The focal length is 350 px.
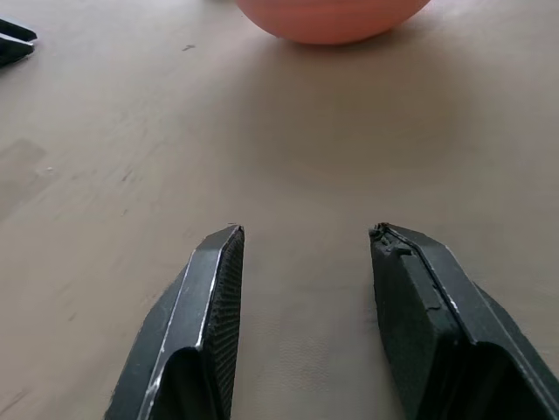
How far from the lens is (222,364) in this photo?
0.066 meters

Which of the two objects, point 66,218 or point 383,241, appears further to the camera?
point 66,218

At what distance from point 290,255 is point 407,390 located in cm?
4.8

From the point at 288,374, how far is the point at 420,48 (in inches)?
5.92

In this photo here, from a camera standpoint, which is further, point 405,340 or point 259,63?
point 259,63

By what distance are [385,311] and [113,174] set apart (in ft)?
0.418

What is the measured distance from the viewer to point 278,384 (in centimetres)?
8.8

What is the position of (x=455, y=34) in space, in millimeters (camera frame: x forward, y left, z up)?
(161, -84, 84)

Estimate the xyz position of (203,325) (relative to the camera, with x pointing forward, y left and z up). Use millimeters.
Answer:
(62, 13, -20)

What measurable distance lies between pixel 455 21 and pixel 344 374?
0.171 m

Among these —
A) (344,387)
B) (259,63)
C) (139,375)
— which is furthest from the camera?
(259,63)

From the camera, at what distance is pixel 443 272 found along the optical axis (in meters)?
0.069

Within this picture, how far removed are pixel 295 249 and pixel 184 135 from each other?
0.086 metres

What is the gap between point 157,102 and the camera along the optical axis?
7.15 inches

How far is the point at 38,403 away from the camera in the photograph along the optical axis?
9.6 centimetres

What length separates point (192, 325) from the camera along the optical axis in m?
0.062

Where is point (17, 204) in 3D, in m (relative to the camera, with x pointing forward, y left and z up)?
(0.154, 0.115, 0.004)

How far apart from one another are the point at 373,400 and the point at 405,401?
0.040ft

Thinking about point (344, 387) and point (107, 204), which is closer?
point (344, 387)

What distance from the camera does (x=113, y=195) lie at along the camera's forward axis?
0.145 m

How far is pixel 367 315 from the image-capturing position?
0.093 m

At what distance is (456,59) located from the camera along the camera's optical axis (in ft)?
0.492

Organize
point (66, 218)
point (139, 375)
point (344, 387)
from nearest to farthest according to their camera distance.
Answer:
point (139, 375) → point (344, 387) → point (66, 218)
